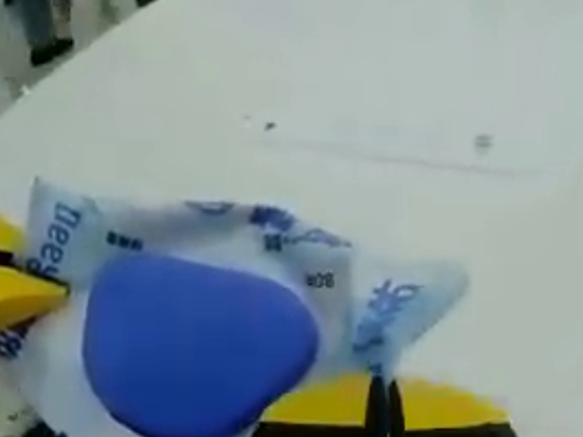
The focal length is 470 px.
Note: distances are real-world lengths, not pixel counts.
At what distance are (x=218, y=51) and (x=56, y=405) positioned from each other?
0.526m

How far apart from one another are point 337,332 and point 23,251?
152 mm

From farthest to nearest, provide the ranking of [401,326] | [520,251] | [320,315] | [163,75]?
[163,75]
[520,251]
[320,315]
[401,326]

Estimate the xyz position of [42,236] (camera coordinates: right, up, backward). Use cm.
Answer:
(-12.0, -1.1, -20.1)

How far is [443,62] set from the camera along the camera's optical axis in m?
0.467

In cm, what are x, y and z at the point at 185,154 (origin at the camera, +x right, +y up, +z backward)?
(-10.2, 5.9, -43.7)

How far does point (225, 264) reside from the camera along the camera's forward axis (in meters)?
0.196

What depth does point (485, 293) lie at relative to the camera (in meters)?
0.263

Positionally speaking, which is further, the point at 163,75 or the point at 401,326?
the point at 163,75

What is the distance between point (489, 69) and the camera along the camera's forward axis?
441 mm

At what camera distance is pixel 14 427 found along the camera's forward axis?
0.738 ft

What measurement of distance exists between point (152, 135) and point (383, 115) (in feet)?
0.794

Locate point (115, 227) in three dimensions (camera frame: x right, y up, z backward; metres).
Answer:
(-0.085, -0.006, -0.213)

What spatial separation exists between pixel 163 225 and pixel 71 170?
12.51 inches

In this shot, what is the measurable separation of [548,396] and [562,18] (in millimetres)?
528

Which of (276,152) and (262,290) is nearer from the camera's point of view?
(262,290)

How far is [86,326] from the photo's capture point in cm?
18.8

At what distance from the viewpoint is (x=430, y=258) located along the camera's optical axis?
0.291 m

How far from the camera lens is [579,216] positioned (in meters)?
0.282

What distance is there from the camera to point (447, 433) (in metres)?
0.085

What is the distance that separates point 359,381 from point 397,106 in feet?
1.162

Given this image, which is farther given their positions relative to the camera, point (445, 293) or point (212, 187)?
point (212, 187)

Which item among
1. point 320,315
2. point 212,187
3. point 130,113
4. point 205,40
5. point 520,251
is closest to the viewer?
point 320,315
